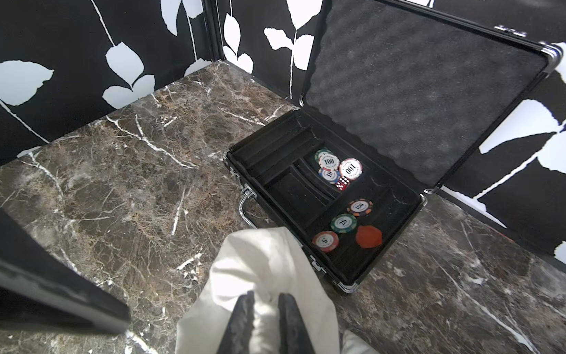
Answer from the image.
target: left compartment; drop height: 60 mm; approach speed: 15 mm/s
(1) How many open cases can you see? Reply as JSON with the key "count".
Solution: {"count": 1}
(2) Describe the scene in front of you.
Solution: A black case lined with dark foam sits on a brown marbled surface, with a few poker chips in its compartments. Behind it is a black wall with a white leaf pattern. A white cloth-like item and dark gripper parts show in the foreground.
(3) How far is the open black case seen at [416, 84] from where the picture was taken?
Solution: It's 34.6 centimeters away.
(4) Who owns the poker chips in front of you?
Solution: Can't tell from the photo.
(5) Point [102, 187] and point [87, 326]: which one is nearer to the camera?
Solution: The nearer one is point [87, 326].
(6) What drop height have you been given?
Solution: The drop height is 60 mm.
